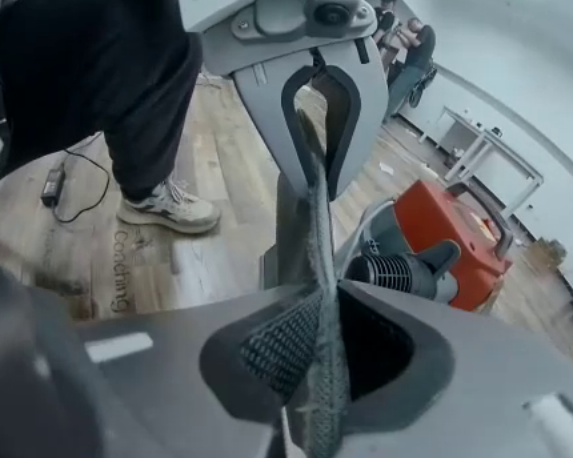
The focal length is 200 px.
Question: camera to the spot at pixel [471, 216] distance pls
Answer: I'd say 0.236m.

Question: What's the camera depth reading for the spot at pixel [475, 97]?
Answer: It's roughly 1.958m from the lens.

Question: Estimate depth: the spot at pixel [471, 97].
Answer: About 2.013m.

Question: Please compute the straight-line distance between the spot at pixel [305, 155] and the spot at pixel [193, 241].
Answer: 0.485m

Question: Which of the spot at pixel [193, 241] and the spot at pixel [381, 157] is at the front, depth-wise?
Answer: Closer: the spot at pixel [193, 241]

Question: Please give distance of the spot at pixel [381, 157] from the spot at pixel [380, 256].
Answer: Straight line: 1.486m.

Question: Range to the spot at pixel [380, 256]?
Answer: Roughly 0.185m.

Question: Estimate the camera's range to the spot at pixel [305, 155].
Answer: That's 0.118m.

